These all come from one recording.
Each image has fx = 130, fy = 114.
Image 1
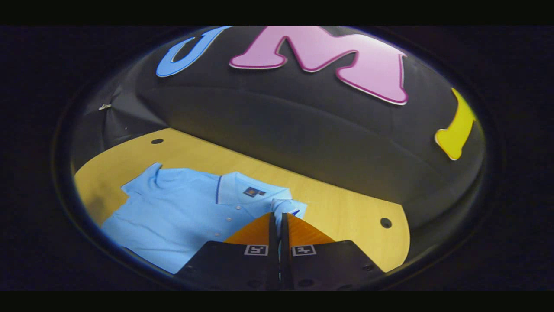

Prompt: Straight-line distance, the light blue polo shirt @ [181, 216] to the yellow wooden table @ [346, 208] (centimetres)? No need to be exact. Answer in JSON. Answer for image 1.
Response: {"estimate_cm": 44}

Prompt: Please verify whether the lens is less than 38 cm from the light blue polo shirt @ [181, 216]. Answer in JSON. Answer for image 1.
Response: {"estimate": true}

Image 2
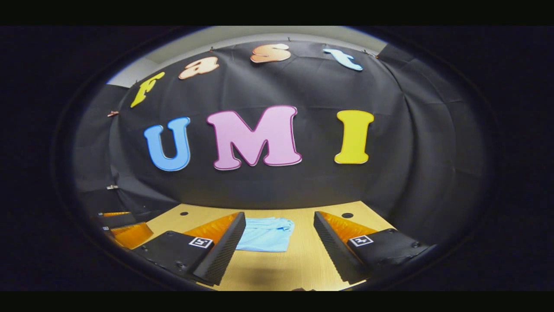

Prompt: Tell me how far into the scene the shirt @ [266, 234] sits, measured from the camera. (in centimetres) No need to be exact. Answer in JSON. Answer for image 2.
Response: {"estimate_cm": 46}

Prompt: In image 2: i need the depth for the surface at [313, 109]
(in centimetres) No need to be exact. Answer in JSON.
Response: {"estimate_cm": 43}

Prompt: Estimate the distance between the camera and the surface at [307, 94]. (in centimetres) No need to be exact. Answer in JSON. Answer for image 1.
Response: {"estimate_cm": 22}

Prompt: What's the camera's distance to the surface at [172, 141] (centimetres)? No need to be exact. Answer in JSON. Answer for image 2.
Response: {"estimate_cm": 47}

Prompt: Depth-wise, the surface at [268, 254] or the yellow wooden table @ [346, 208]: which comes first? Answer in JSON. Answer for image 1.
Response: {"estimate": "surface at [268, 254]"}

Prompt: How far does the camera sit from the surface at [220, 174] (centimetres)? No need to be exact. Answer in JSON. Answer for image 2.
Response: {"estimate_cm": 54}

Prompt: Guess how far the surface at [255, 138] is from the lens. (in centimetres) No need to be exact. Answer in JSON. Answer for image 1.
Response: {"estimate_cm": 36}

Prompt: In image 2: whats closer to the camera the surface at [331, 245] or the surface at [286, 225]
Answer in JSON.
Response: {"estimate": "surface at [331, 245]"}

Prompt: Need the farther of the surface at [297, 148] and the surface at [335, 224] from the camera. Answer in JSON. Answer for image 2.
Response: {"estimate": "surface at [297, 148]"}

